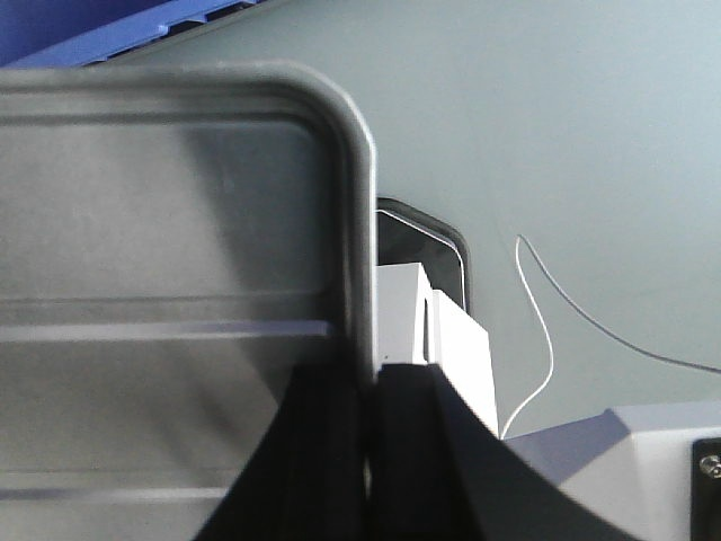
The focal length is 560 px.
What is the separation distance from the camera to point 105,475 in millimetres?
129

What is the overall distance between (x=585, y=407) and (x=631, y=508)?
3.129ft

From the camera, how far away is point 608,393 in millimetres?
1128

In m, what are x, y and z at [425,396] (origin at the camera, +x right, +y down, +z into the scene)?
(0.012, 0.027, 0.104)

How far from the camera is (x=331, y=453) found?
8.7cm

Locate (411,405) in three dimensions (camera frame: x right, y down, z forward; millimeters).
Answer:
(9, 28, 102)

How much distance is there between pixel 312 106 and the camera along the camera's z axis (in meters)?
0.10

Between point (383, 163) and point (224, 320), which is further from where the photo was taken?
point (383, 163)

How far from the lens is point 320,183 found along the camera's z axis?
0.11 m

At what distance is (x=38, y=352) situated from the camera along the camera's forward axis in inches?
4.54

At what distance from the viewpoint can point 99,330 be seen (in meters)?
0.11

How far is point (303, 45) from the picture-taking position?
3.012ft

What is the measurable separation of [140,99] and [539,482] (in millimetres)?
94

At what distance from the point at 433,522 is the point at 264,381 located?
5.4 cm

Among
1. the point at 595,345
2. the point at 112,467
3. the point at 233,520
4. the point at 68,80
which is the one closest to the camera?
the point at 233,520

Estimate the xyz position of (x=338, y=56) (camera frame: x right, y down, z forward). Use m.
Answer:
(-0.035, -0.314, 0.904)

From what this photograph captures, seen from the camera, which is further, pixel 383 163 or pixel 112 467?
pixel 383 163

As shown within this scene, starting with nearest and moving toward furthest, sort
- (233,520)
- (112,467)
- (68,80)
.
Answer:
1. (233,520)
2. (68,80)
3. (112,467)

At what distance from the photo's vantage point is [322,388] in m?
0.11

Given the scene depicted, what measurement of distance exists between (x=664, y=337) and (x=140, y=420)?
3.303 ft

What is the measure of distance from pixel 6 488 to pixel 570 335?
3.260ft

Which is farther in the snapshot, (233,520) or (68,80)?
(68,80)

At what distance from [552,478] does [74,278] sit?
0.28 meters
